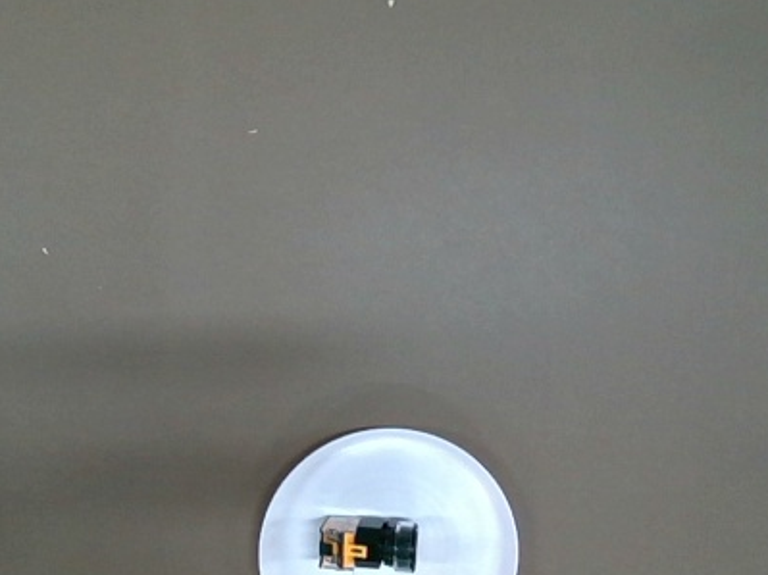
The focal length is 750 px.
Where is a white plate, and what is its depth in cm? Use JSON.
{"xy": [380, 470], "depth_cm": 53.5}
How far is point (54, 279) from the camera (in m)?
0.522
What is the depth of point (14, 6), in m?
0.504
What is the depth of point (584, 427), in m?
0.541
